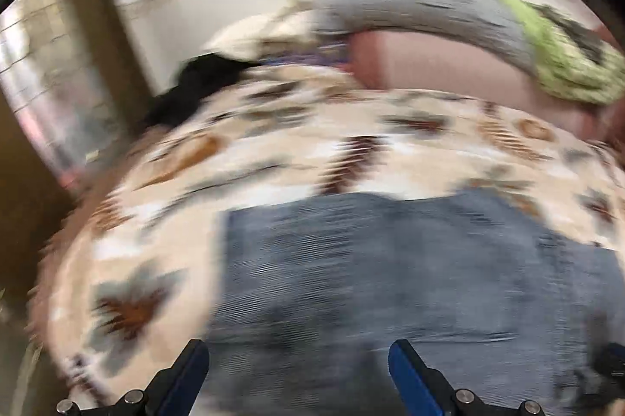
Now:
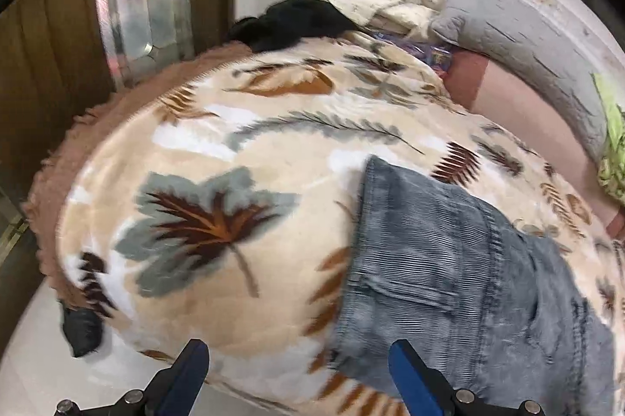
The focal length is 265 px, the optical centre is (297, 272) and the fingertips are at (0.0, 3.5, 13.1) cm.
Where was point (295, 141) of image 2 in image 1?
[188, 216]
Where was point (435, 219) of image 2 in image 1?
[272, 250]
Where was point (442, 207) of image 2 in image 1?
[278, 234]
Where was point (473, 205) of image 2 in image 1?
[319, 211]
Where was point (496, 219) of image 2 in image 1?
[354, 212]
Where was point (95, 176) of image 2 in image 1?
[64, 296]
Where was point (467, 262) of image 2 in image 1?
[304, 282]
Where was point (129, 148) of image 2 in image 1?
[78, 267]
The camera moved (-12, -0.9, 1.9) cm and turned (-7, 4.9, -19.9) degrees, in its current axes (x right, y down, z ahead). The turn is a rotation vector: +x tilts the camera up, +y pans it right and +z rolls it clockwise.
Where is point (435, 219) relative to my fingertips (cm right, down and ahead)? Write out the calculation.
Match in image 1: (272, 250)
Lens distortion: too large to triangulate
Depth ≈ 16.3 cm
Right of the camera ≈ 9.6 cm
Down from the camera ≈ -3.6 cm
From the fingertips = (right, down, depth) - fingertips = (9.6, -3.6, 16.3) - (0.0, 3.5, 13.1) = (9.6, -7.1, 3.2) cm
Would the fingertips close on that exact spot? no
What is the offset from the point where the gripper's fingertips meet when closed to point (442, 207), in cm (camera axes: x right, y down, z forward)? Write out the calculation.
Match in image 1: (278, 234)
Lens distortion: too large to triangulate
Depth ≈ 16.4 cm
Right of the camera ≈ 10.4 cm
Down from the camera ≈ -4.6 cm
From the fingertips = (right, down, depth) - fingertips = (10.4, -4.6, 16.4) - (0.0, 3.5, 13.1) = (10.4, -8.1, 3.3) cm
Would the fingertips close on that exact spot? no
